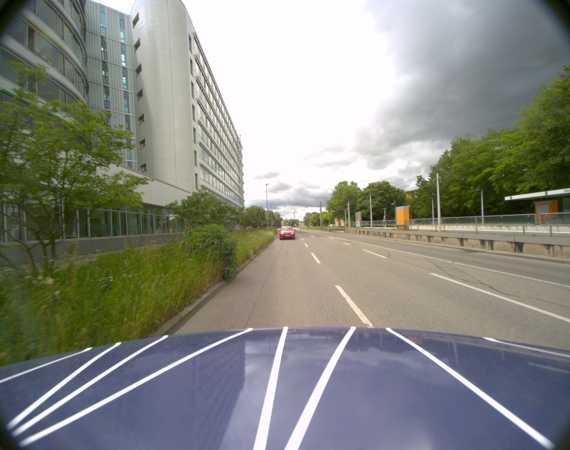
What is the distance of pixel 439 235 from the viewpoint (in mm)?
12771

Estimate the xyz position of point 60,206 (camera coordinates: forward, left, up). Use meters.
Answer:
(4.05, 4.56, 0.42)

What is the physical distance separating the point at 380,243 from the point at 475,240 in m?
5.77

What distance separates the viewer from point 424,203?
3895 centimetres

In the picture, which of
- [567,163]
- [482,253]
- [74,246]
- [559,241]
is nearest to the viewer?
[559,241]

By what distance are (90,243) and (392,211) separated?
62751 mm

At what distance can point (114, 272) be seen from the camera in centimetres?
497

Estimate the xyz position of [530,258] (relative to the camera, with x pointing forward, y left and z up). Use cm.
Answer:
(787, -959, -121)

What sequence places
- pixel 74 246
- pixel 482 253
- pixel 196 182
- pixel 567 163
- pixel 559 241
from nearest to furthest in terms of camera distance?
pixel 559 241
pixel 482 253
pixel 74 246
pixel 567 163
pixel 196 182

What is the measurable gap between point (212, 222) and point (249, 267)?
5402mm

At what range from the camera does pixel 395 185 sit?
2475 inches

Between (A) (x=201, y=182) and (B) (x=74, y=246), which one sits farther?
(A) (x=201, y=182)

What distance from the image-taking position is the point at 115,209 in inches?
157

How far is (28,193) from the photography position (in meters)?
3.52

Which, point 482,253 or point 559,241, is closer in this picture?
point 559,241

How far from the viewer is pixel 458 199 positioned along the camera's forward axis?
3429 centimetres

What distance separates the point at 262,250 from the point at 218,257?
7502 millimetres

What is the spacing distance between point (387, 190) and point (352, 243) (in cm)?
5326

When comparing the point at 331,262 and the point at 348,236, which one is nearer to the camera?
the point at 331,262

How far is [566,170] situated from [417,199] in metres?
33.5

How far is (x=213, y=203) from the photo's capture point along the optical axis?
13.2 metres

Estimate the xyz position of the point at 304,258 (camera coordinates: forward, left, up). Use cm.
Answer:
(987, -92, -156)

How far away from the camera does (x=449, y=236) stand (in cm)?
1195
